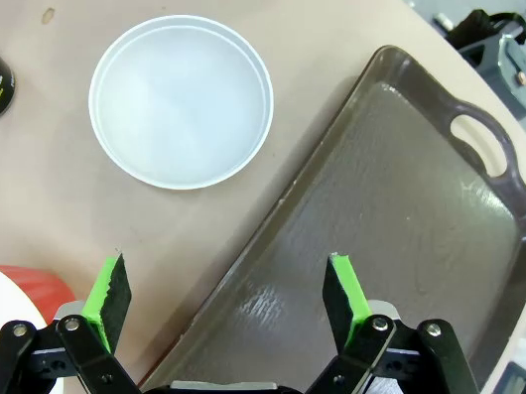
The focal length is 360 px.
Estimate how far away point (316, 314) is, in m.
0.247
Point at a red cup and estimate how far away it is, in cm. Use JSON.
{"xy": [49, 292], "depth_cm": 17.9}
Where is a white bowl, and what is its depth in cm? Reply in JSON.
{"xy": [181, 90], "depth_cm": 26.2}
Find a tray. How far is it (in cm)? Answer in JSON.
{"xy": [392, 193], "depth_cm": 27.0}
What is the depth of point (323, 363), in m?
0.241
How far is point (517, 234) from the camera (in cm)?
28.6
